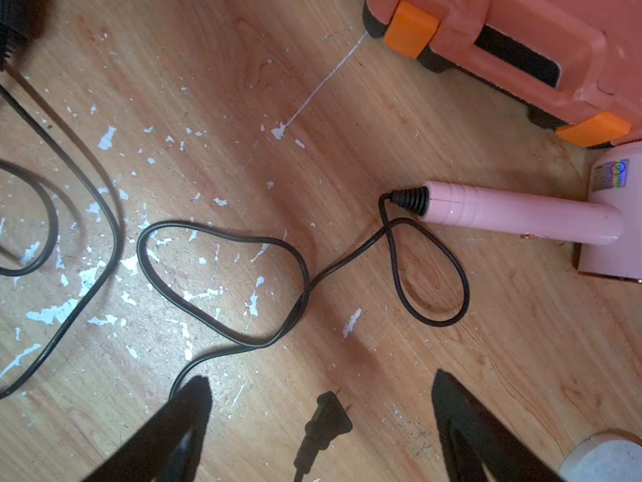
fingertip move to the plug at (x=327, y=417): 0.003 m to the right, 0.151 m down, 0.083 m forward
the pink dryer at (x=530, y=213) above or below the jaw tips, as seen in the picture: above
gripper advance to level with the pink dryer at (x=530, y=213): 0.151 m
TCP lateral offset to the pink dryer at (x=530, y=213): 0.175 m to the right
